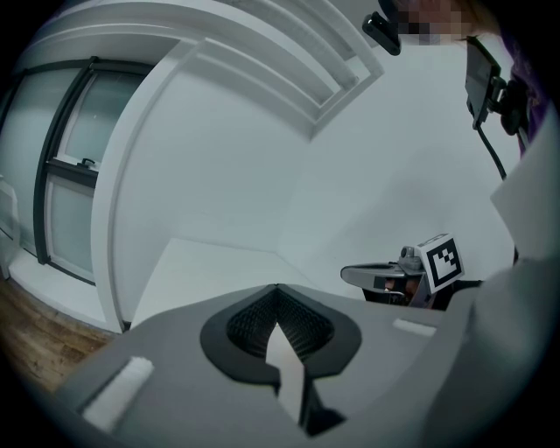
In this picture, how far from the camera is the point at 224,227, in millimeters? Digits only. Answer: 676
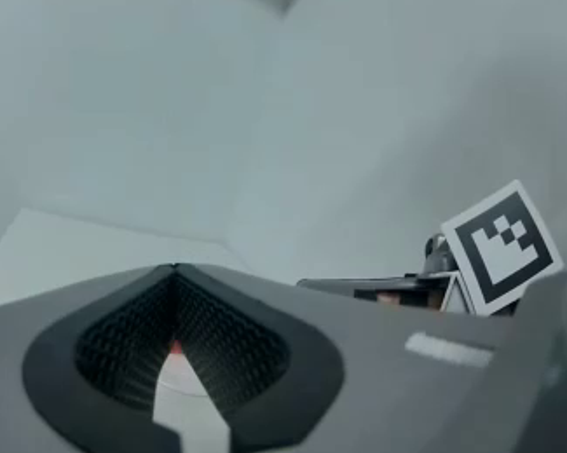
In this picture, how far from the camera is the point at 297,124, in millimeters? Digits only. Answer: 697
